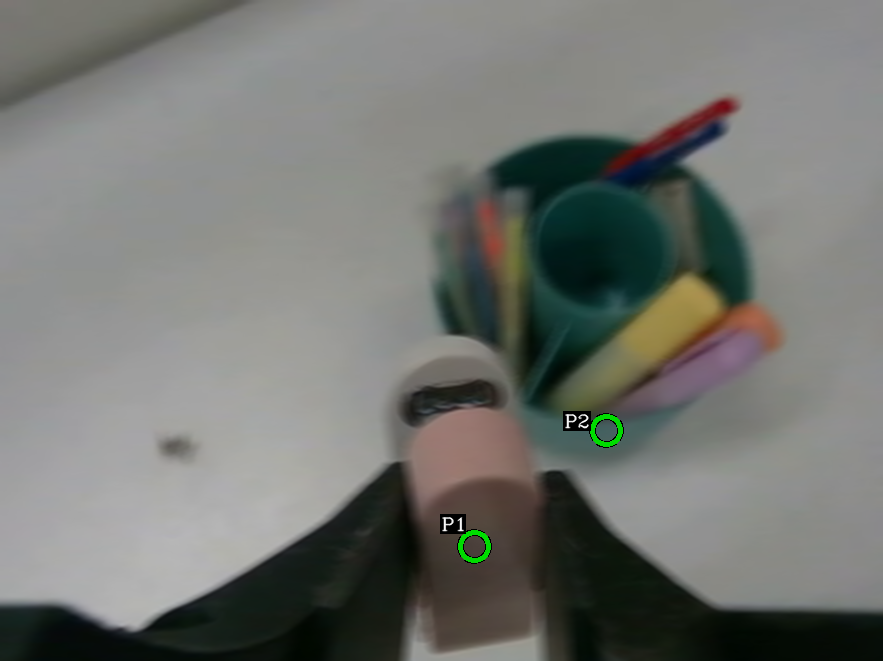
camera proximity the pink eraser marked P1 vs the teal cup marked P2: the pink eraser
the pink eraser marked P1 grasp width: 2.1 cm
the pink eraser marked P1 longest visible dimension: 5.8 cm
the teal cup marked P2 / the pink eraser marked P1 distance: 21.8 cm
